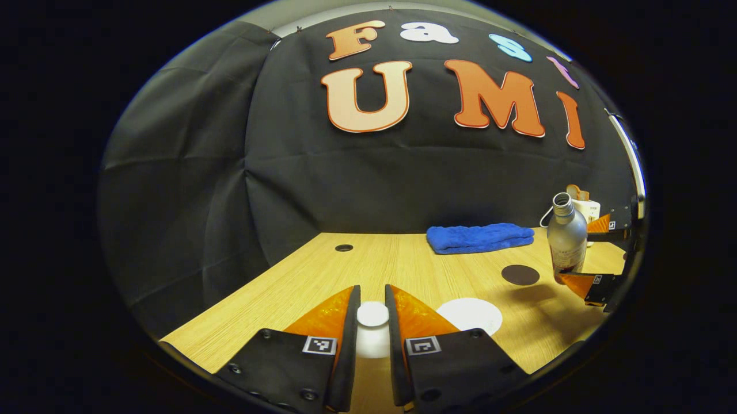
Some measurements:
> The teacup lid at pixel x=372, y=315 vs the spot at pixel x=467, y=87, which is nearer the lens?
Pretty sure it's the teacup lid at pixel x=372, y=315.
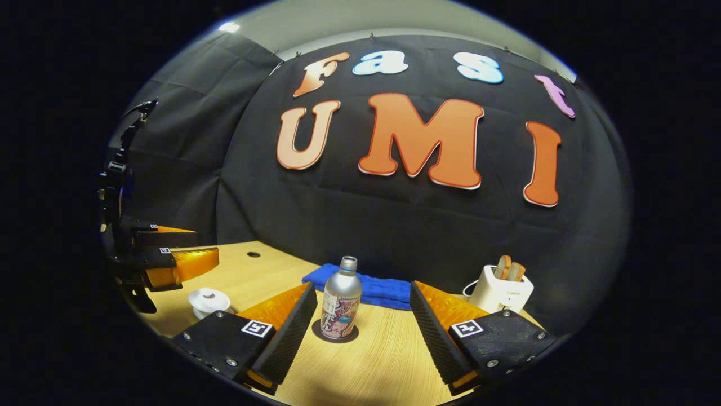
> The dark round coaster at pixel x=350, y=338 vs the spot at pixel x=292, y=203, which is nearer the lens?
Pretty sure it's the dark round coaster at pixel x=350, y=338.
